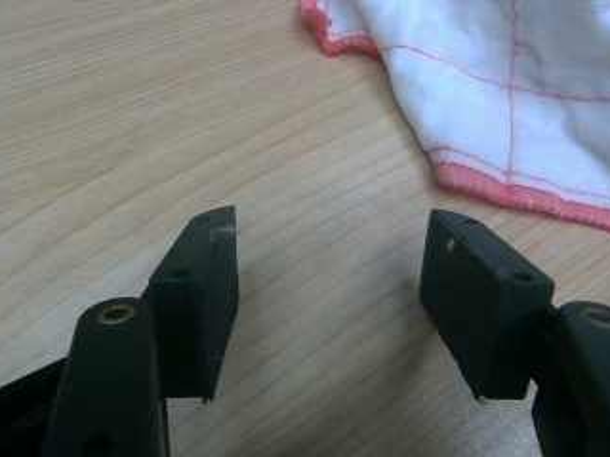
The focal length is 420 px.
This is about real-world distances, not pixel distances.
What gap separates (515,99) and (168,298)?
0.416 feet

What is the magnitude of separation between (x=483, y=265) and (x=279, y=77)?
105 mm

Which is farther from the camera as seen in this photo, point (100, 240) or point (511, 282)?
point (100, 240)

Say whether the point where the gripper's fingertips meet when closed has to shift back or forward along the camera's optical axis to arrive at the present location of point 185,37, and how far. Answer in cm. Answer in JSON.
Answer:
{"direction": "forward", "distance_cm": 4.4}

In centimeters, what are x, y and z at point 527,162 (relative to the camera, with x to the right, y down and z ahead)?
(6.7, -2.0, 12.6)

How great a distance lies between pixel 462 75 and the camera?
0.137 metres

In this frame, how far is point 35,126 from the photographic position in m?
0.134

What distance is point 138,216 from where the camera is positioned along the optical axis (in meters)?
0.118

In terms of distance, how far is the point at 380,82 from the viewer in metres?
0.148

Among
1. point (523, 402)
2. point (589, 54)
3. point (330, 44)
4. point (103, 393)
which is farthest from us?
point (330, 44)

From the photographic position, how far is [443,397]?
9.7cm

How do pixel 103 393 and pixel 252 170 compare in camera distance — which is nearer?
pixel 103 393

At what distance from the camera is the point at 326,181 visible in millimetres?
126

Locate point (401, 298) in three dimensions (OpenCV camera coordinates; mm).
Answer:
(25, 18, 108)

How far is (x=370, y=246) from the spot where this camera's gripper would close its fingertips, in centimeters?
1.2

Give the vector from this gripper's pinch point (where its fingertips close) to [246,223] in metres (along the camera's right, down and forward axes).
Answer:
(-0.023, -0.009, 0.004)

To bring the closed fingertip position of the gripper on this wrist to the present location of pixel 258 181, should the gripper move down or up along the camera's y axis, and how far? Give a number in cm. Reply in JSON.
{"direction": "up", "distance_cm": 2.2}

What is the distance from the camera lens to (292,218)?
4.70 inches

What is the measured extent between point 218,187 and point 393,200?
0.052m

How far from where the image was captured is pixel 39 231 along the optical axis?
11.5cm

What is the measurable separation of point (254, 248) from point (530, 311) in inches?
2.73

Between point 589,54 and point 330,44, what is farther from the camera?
point 330,44

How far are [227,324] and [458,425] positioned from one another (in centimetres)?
5.7

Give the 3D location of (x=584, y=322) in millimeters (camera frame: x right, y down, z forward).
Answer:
(42, 14, 63)

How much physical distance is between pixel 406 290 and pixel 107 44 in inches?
5.54

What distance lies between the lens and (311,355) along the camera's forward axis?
10.1cm

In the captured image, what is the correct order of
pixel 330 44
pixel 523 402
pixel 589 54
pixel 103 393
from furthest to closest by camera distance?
1. pixel 330 44
2. pixel 589 54
3. pixel 523 402
4. pixel 103 393
